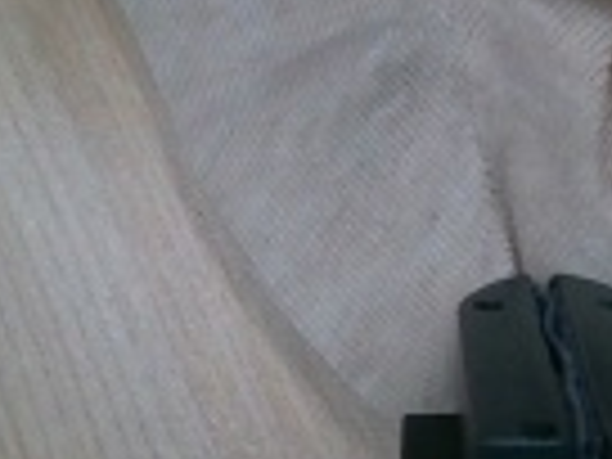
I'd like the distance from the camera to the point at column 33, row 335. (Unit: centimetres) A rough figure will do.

13 cm

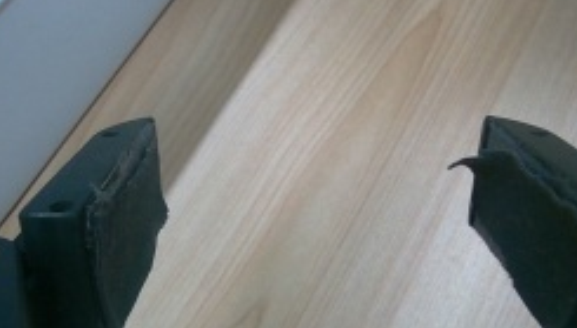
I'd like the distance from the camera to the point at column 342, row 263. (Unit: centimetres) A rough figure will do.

18 cm

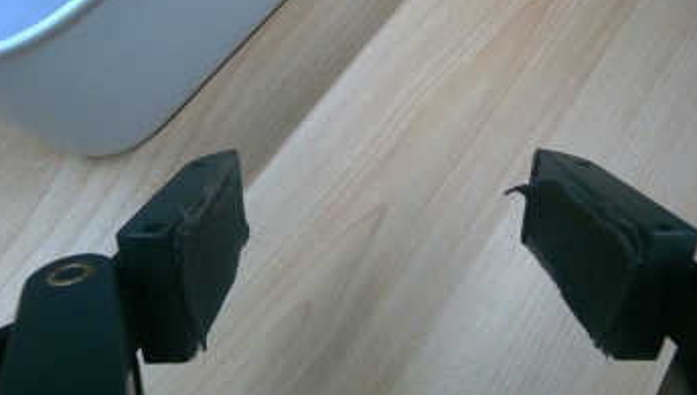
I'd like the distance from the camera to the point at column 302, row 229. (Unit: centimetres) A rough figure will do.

18 cm

